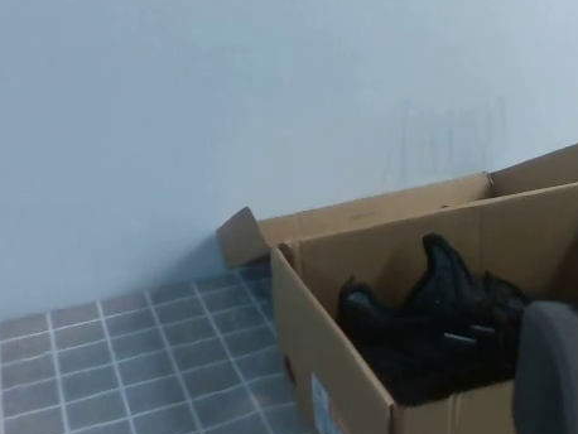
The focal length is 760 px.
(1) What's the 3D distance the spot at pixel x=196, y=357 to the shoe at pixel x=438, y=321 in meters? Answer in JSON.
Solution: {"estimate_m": 0.226}
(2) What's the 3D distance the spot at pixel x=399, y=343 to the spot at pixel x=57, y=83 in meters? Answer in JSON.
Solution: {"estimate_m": 0.370}
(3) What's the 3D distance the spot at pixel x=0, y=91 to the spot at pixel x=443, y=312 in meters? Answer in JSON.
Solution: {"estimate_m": 0.415}
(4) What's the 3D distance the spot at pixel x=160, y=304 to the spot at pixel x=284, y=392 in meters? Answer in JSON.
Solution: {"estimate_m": 0.193}
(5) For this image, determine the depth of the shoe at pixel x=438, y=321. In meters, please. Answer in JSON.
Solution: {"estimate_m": 0.585}
